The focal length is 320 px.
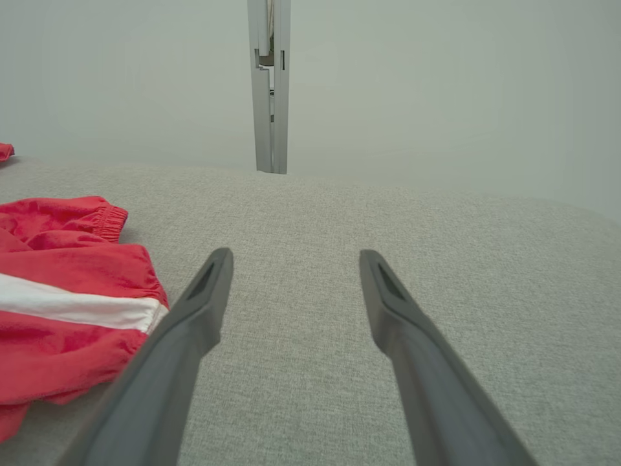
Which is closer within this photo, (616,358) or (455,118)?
(616,358)

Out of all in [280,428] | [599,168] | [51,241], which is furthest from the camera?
[599,168]

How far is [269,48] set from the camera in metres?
0.63

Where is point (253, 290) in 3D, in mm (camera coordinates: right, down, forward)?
(-44, 45, 247)

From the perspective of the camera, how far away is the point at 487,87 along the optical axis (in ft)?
2.10

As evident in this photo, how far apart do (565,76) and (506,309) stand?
606 millimetres

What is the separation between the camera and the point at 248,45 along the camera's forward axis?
0.63 metres

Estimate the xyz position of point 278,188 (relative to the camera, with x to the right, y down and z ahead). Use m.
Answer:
(-0.041, -0.058, 0.408)

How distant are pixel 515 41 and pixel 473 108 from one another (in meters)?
0.13

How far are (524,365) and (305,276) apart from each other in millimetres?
159

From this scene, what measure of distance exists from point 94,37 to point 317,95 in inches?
19.43

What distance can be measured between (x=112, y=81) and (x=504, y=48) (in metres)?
0.81

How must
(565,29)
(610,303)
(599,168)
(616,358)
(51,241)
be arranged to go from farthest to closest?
(599,168) > (565,29) > (610,303) > (616,358) > (51,241)

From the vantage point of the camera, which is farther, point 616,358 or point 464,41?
point 464,41

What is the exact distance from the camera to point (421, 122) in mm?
684

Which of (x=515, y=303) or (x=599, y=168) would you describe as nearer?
(x=515, y=303)

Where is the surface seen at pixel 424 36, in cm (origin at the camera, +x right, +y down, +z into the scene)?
(21.2, -36.6, 60.4)

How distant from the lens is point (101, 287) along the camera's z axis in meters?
0.19

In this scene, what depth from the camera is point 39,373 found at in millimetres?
142

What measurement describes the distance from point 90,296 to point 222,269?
0.442 feet

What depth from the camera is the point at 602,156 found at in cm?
69.2

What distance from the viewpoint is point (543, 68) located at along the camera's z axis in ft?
2.03

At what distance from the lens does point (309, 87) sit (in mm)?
665
